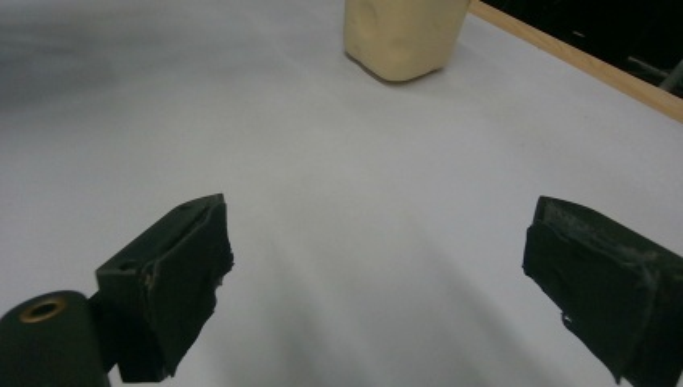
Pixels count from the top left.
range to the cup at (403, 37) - 27 centimeters
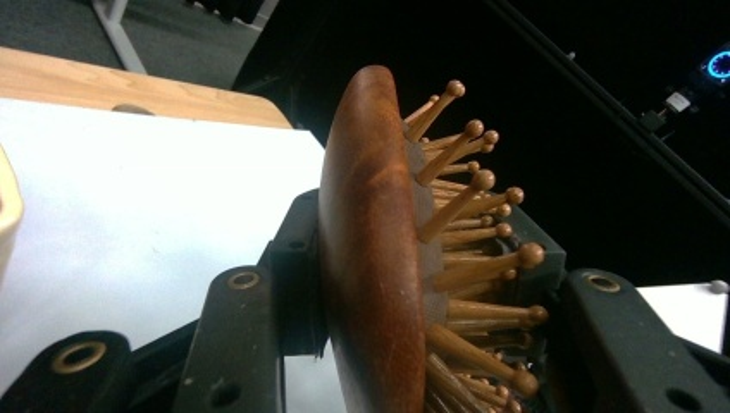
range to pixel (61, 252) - 24 centimeters
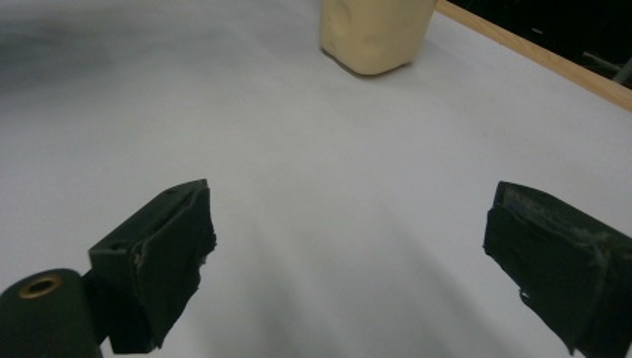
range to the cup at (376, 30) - 27 centimeters
